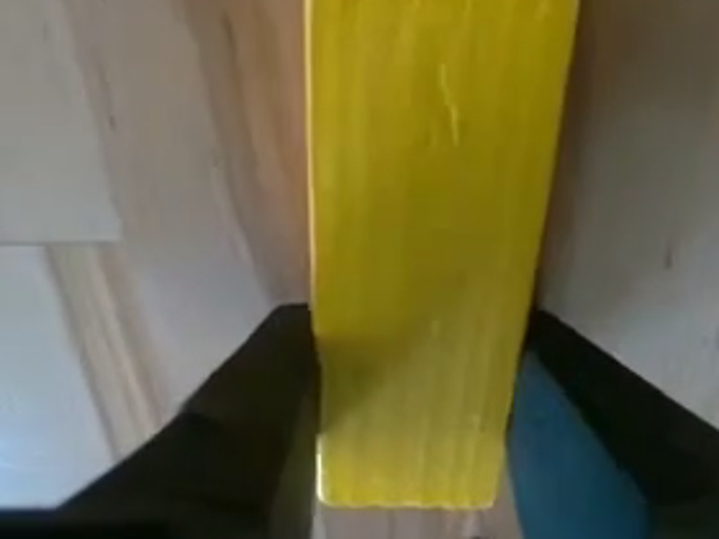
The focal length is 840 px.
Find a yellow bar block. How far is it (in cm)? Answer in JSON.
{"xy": [440, 8], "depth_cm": 7.3}
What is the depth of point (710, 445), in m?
0.07
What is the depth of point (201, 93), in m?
0.09
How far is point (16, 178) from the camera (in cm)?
10.1
